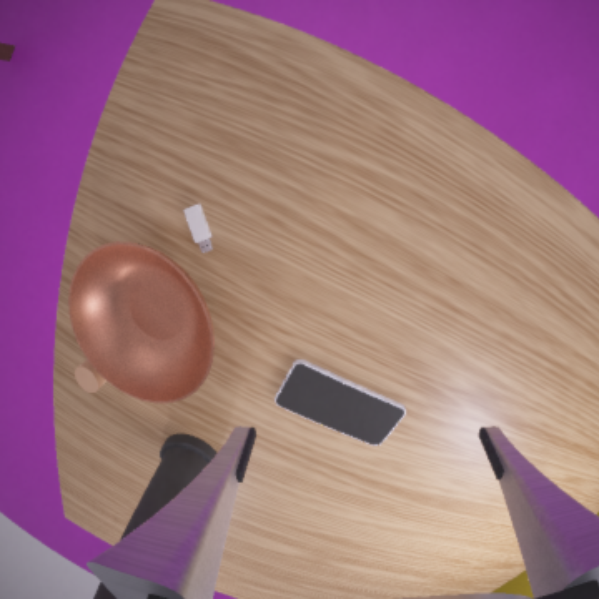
**What's the straight-line gap from fingertip to the plug?**
Close to 0.282 m.

**the depth at the phone?**
It's about 0.402 m away.

**Does the phone sit on the left-hand side of the gripper in this picture? (yes/no)**
yes

**Which is nearer the gripper, the cylinder or the bowl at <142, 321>?**
Closest is the bowl.

**Which gripper-frame move puts the fingers right at point <117, 92>?**
Go 0.250 m left, 0.196 m up and 0.241 m forward.

**Gripper-frame vertical error to point <363, 118>?**
Go 0.140 m up.

